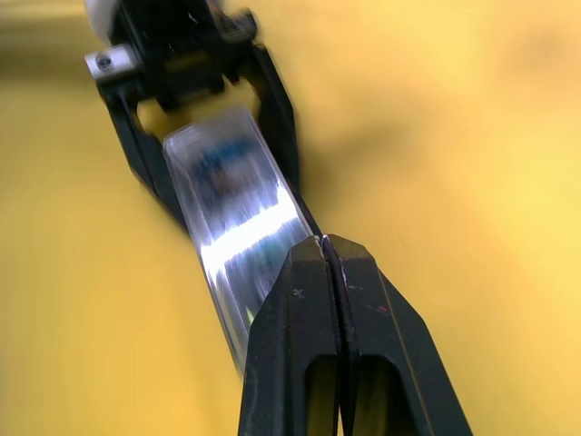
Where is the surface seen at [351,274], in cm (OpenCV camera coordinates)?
(1.2, 1.2, 7.2)

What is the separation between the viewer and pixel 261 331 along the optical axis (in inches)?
2.52

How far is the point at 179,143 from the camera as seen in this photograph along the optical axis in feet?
0.468

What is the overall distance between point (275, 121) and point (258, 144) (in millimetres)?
33

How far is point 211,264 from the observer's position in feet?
0.420

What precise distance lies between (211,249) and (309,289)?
0.227 ft

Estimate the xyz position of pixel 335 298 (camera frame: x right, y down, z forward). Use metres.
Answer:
(0.009, 0.016, 0.068)

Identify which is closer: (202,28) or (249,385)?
(249,385)

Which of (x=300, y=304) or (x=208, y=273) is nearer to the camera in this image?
(x=300, y=304)

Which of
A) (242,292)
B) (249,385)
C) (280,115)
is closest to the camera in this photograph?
(249,385)

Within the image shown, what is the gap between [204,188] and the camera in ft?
0.452

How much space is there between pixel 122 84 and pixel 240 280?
107mm

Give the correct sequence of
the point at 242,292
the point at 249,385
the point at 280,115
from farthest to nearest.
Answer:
the point at 280,115 → the point at 242,292 → the point at 249,385

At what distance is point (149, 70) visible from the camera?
15.5 centimetres

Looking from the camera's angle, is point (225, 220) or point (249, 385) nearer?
point (249, 385)

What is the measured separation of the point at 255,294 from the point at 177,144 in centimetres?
6.8

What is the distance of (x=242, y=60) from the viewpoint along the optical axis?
176mm

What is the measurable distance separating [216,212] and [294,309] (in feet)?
0.255

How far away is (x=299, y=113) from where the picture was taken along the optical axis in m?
0.198

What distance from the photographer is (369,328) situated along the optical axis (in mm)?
61

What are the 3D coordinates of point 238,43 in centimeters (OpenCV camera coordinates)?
(-2.4, -7.9, 16.2)

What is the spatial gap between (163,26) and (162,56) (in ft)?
0.040

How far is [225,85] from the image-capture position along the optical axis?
0.193 m
